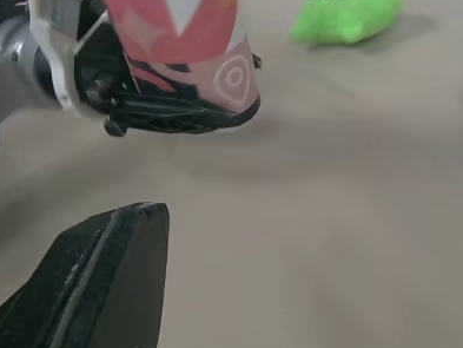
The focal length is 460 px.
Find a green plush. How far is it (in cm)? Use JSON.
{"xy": [349, 11], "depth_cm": 43.2}
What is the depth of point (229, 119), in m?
0.288
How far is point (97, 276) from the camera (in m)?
0.065
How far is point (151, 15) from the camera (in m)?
0.238
